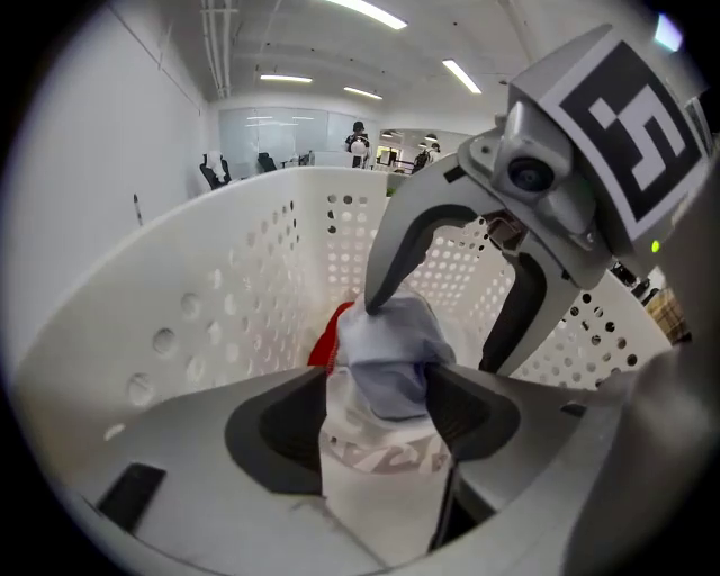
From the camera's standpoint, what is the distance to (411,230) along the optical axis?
0.116 meters

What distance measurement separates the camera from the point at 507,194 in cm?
8.5

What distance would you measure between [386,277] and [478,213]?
0.079 m

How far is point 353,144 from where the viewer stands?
126.5cm

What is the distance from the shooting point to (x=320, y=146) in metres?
3.843

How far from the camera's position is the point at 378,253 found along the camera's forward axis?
127 millimetres

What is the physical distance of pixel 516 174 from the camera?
0.075 meters

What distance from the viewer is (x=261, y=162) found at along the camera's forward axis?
10.566 ft

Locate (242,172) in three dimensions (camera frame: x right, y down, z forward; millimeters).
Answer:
(-3151, -2663, 3123)

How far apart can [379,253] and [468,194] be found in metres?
0.075

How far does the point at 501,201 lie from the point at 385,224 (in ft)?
0.270

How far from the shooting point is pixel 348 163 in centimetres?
140.6

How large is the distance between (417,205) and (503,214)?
0.201 ft

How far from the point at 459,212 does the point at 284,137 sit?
5331 millimetres

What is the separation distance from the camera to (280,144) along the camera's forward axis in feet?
10.881

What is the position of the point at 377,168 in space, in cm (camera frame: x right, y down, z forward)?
(15.2, -321.3, 428.0)

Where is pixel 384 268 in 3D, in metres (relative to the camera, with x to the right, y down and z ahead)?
(0.009, -0.010, 0.127)
